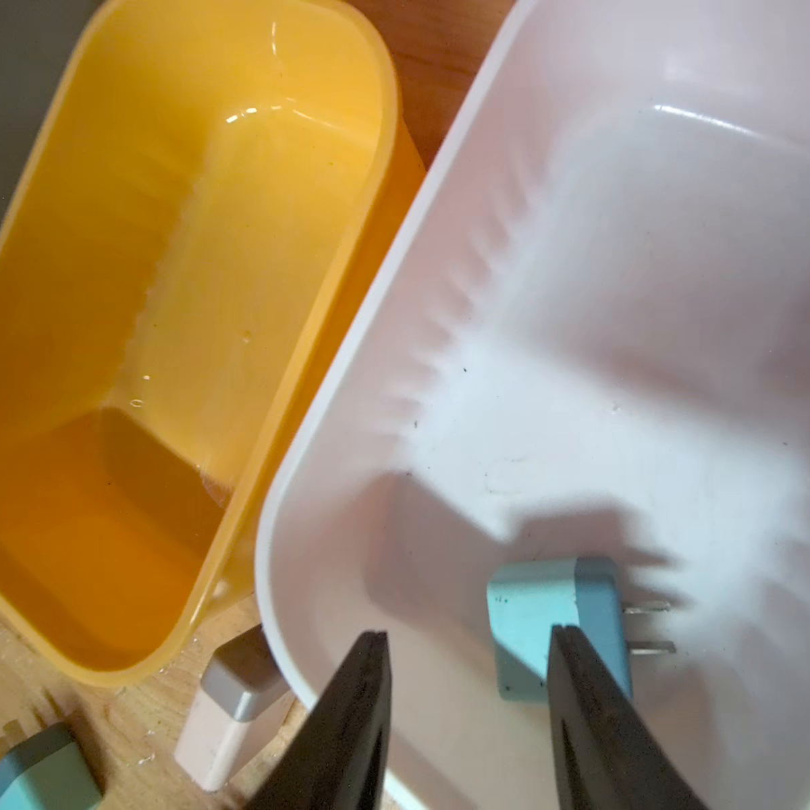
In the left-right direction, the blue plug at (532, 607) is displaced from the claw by 0.021 meters to the right.
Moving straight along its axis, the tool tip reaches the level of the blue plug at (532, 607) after 0.046 meters.
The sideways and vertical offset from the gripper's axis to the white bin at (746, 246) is 0.102 meters to the right and 0.058 meters up.
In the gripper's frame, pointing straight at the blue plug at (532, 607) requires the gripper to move down.
